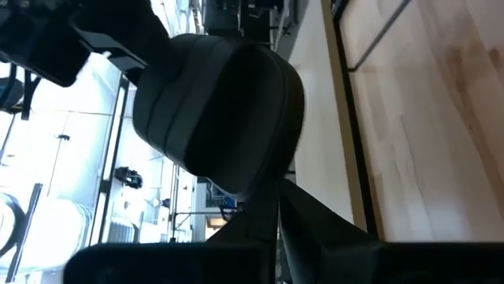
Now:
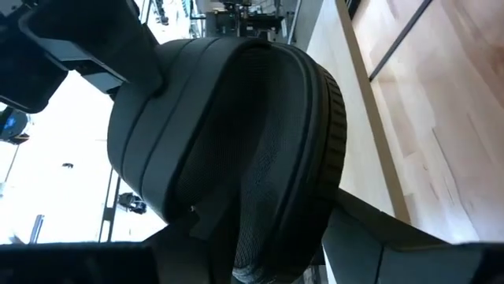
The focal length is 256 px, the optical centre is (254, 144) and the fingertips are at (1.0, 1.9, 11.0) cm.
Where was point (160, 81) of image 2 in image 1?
[176, 70]
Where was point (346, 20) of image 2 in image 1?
[329, 20]
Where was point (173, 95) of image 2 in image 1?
[186, 81]
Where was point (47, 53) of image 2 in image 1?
[83, 40]
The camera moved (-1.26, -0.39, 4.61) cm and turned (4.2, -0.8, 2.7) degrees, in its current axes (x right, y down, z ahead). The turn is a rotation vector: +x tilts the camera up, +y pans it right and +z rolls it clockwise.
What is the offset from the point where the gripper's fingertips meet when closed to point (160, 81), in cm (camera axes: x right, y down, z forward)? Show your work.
Match in image 1: (176, 70)
Lens distortion: too large to triangulate
Depth ~ 14.0 cm
Right of the camera = (x - centre x) * depth / focal length = (160 - 254) * 14.0 / 256 = -5.1 cm
Down from the camera = (y - centre y) * depth / focal length = (81 - 144) * 14.0 / 256 = -3.4 cm
Offset = (right, down, depth) - fingertips = (-5.1, -3.4, 14.0) - (1.0, 1.9, 11.0) = (-6.1, -5.3, 3.0) cm
Between the fingers? no
